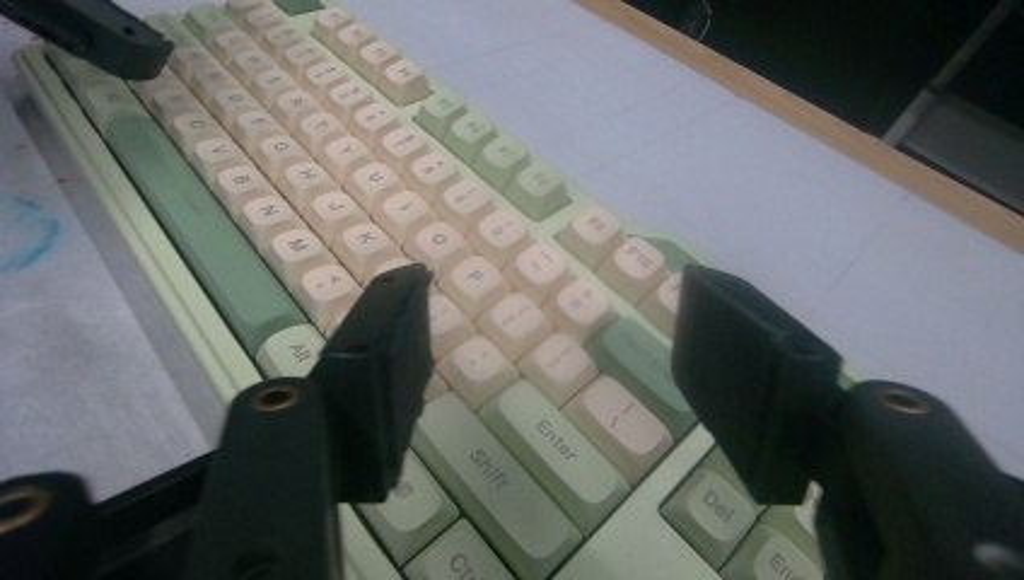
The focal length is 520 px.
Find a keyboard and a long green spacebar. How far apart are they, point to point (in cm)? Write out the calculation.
Keyboard: at (293, 167), depth ≈ 18.4 cm
Long green spacebar: at (254, 303), depth ≈ 14.8 cm
Difference in the image plane ≈ 4.7 cm
Depth difference = 18.4 − 14.8 = 3.6 cm
Total distance = √(difference in the image plane² + depth difference²) = √(4.7² + 3.6²) = 5.9 cm
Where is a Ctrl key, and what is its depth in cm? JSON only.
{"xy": [457, 557], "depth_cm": 11.4}
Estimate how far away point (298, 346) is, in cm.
14.1
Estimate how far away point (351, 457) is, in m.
0.071
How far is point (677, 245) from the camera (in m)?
0.191
